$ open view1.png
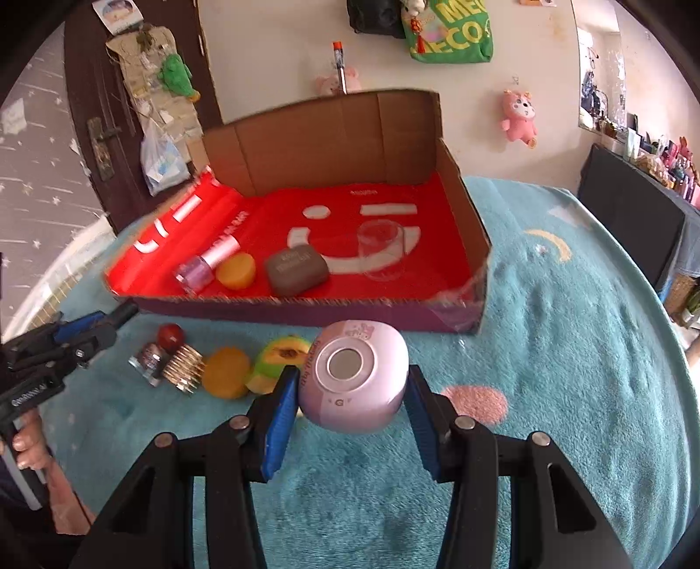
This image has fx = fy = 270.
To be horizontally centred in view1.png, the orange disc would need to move right.
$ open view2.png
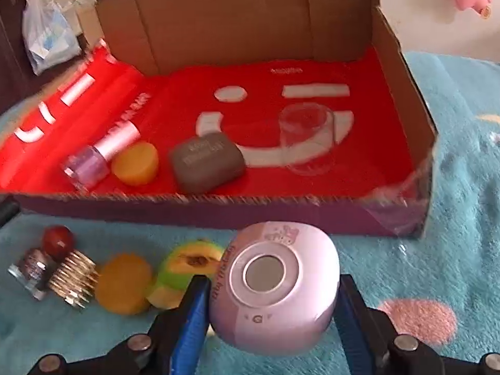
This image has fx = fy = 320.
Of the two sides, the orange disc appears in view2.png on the left.
